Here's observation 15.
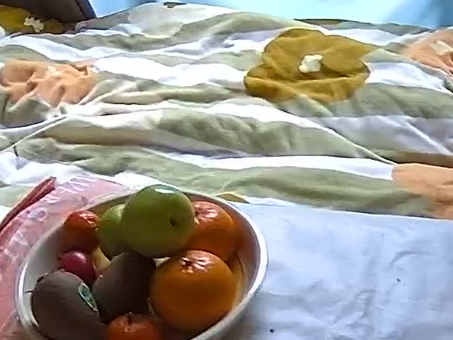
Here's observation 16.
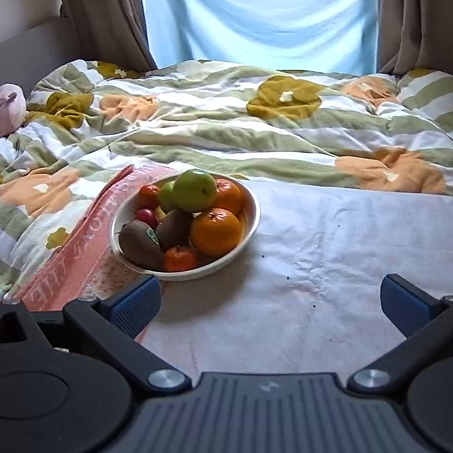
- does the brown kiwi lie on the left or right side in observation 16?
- Left
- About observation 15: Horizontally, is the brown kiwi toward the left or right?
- Left
